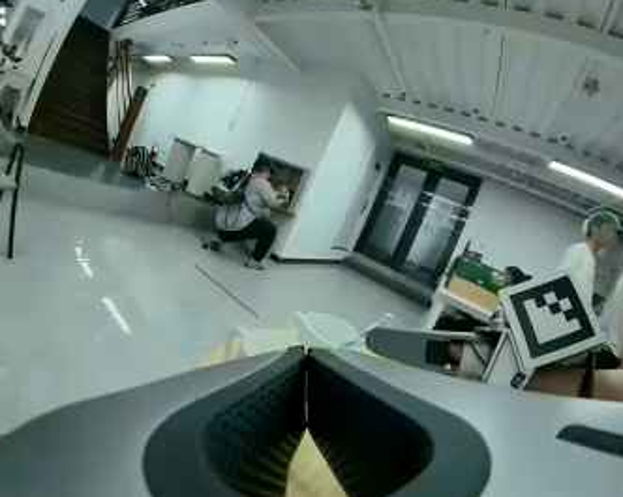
Is the surface at column 314, row 94 more than 8.4 meters from where the picture was taken?
no
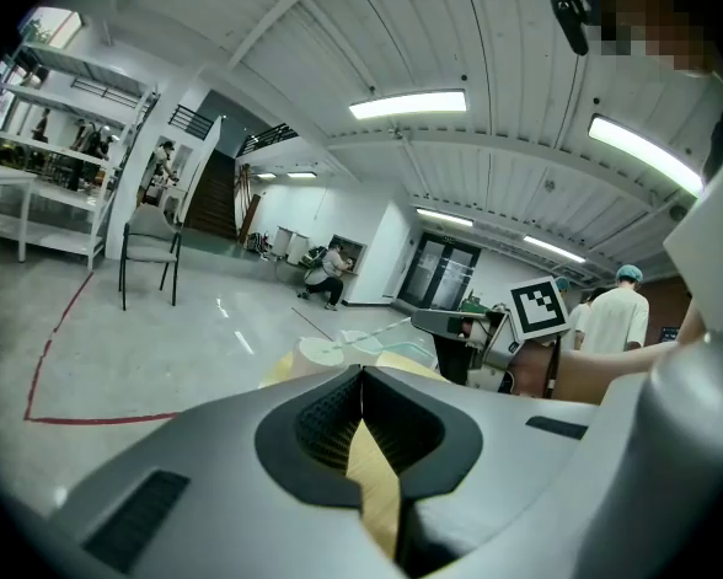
Is the surface at column 255, row 176 more than 2 meters from where the picture was taken?
yes
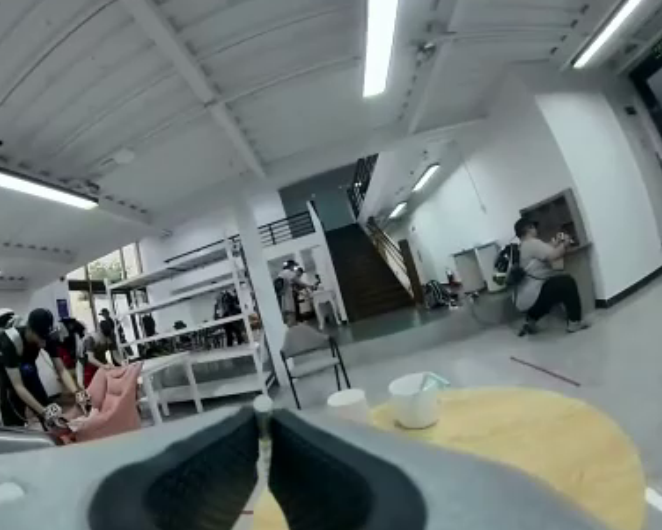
Is the surface at column 154, row 180 more than 2 meters from where the picture was taken?
yes
